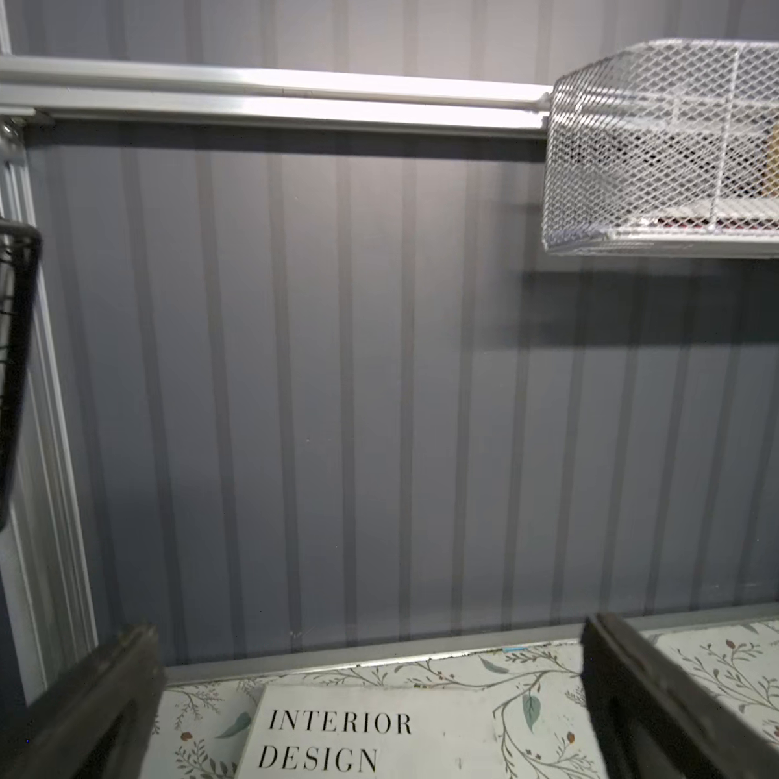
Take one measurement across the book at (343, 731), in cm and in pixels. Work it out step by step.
True size ≈ 16.3 cm
Edges: (250, 731), (494, 731)
Size in pixels = 494 - 250 = 244 px
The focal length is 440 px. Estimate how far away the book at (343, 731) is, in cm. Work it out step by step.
Depth = focal length · true size / size in pixels = 440 · 16.3 / 244 = 29.4 cm
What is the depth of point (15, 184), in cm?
32.6
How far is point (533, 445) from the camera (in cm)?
42.8
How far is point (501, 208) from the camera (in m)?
0.382
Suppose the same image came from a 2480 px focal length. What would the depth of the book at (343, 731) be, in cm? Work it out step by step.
Depth = focal length · true size / size in pixels = 2480 · 16.3 / 244 = 165.7 cm
